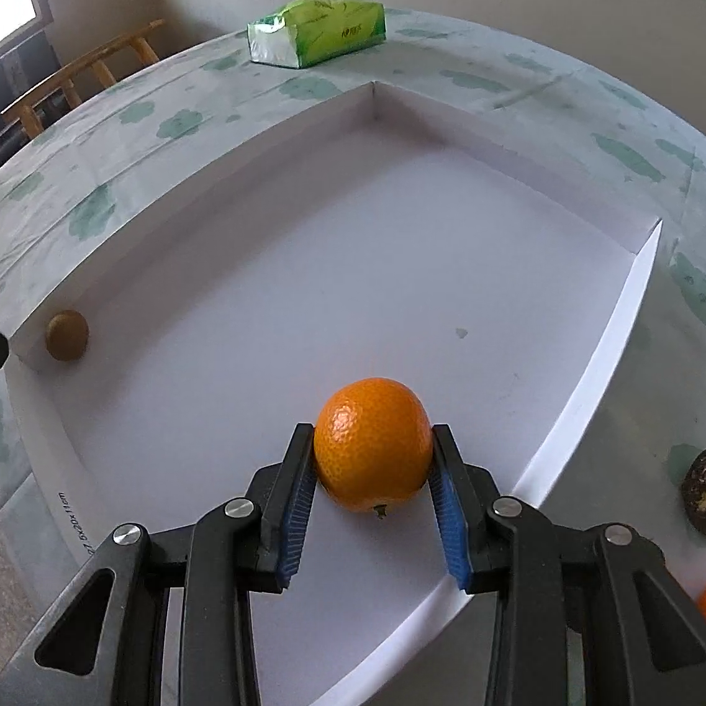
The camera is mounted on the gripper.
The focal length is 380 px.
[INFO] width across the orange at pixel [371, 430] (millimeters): 33
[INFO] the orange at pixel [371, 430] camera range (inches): 4
